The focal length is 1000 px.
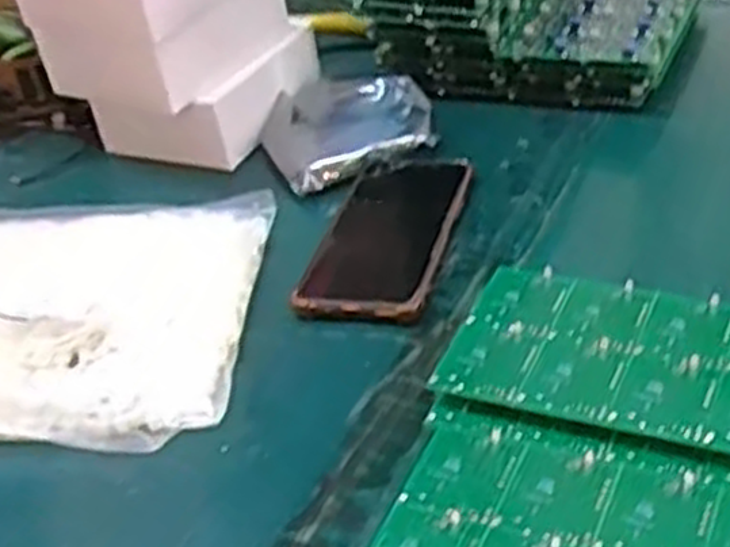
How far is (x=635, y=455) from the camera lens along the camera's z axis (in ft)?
1.45

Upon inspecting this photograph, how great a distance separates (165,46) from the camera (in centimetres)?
68.9

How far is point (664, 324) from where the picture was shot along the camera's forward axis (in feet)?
1.64

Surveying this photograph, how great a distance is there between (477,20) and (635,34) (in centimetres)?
11.5

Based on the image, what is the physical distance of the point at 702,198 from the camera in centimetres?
62.7

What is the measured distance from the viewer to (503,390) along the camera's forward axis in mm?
477

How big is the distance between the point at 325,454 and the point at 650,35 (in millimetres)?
429

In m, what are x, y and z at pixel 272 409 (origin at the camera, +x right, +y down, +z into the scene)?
(-0.044, 0.070, 0.513)

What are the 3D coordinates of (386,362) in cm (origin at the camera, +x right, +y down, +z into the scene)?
(1.4, 4.9, 53.8)

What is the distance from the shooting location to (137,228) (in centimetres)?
64.1

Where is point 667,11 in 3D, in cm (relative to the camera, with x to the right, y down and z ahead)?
(23.4, -19.9, 76.3)

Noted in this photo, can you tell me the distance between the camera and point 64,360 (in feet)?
1.83

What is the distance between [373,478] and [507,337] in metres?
0.10

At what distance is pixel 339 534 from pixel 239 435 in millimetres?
86

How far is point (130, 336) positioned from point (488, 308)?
0.20 meters

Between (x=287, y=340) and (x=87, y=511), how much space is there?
0.476ft

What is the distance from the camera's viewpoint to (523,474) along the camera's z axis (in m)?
0.44

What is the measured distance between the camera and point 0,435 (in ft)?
1.74
